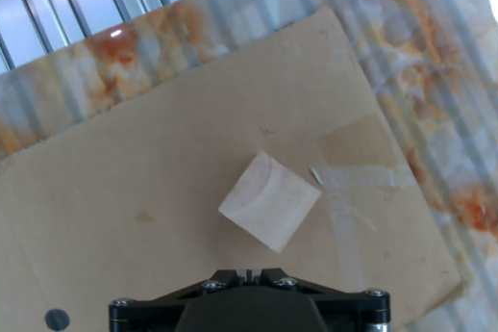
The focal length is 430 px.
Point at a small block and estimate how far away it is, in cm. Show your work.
Position in the image: (271, 198)
Endpoints: (239, 180), (300, 222)
Apparent size = sqrt((300 - 239)**2 + (222 - 180)**2) = 74 px
Physical size ~ 5.8 cm
Depth = focal length * physical size / apparent size = 430 * 5.8 / 74 = 33.7 cm
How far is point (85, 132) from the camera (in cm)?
40.7
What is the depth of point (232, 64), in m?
0.406
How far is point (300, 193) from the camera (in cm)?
33.8
